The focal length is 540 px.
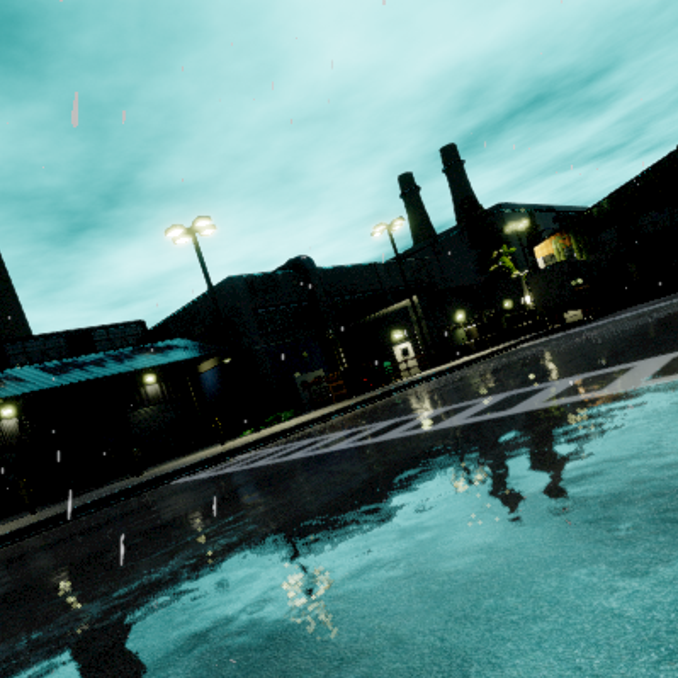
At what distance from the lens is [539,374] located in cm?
1279

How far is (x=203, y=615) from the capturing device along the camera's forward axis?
3491 millimetres

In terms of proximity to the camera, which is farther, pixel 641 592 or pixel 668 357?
pixel 668 357

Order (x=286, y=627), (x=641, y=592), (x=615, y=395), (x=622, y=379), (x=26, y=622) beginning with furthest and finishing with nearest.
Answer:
(x=622, y=379) → (x=615, y=395) → (x=26, y=622) → (x=286, y=627) → (x=641, y=592)

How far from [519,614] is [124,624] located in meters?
2.98

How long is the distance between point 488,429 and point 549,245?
158 feet

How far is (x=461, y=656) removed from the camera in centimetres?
213

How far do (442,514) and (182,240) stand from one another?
23983 mm

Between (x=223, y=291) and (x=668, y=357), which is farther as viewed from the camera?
(x=223, y=291)

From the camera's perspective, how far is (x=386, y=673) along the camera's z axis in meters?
2.15

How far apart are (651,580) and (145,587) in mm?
4136

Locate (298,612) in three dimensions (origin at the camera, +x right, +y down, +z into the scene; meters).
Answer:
(-0.25, 1.65, 3.07)

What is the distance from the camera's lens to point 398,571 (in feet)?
10.7

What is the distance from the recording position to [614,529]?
2.96 meters

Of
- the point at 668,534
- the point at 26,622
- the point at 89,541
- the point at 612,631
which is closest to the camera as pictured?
the point at 612,631

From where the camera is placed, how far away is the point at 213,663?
271 centimetres

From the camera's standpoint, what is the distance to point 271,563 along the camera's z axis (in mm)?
4250

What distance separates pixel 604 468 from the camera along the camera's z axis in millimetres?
4128

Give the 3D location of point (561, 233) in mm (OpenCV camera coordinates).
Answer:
(19509, -8915, 50753)

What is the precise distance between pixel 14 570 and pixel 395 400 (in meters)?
14.5

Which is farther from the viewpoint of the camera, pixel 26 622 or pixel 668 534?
pixel 26 622

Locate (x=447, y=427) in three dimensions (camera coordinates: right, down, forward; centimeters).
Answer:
(176, 150, 891)

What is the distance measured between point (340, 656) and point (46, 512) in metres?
16.9
